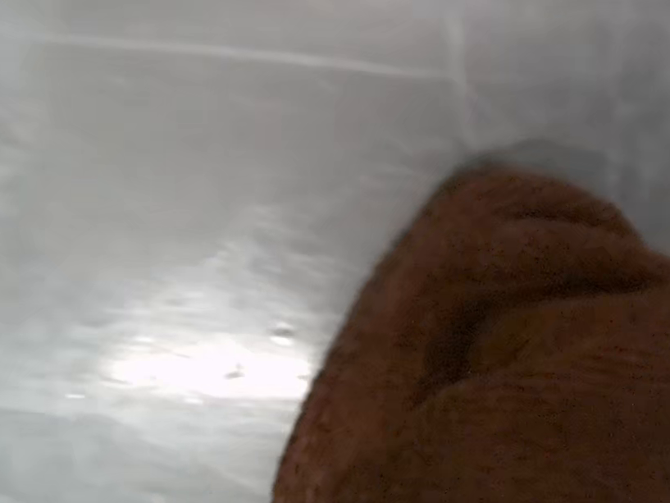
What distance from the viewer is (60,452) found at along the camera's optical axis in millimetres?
112

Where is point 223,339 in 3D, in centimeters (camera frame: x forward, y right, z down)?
(10.0, -2.0, 1.5)

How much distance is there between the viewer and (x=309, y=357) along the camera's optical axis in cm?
9.8

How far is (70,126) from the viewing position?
0.10 metres

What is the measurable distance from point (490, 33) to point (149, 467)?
96 mm

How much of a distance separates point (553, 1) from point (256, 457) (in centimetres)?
8.7

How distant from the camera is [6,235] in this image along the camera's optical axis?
0.10 metres

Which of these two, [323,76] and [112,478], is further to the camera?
[112,478]

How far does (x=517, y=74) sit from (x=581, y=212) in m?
0.02

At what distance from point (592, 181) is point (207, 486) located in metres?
0.09

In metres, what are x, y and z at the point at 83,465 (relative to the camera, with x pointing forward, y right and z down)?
(0.111, -0.052, 0.042)

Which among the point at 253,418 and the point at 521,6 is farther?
the point at 253,418

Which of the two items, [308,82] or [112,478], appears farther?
[112,478]

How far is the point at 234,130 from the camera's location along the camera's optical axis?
92 mm

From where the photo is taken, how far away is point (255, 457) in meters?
0.10

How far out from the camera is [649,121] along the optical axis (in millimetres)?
82

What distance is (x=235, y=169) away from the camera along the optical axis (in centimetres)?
9.3

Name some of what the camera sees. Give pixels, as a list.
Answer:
- brown cloth (526, 475)
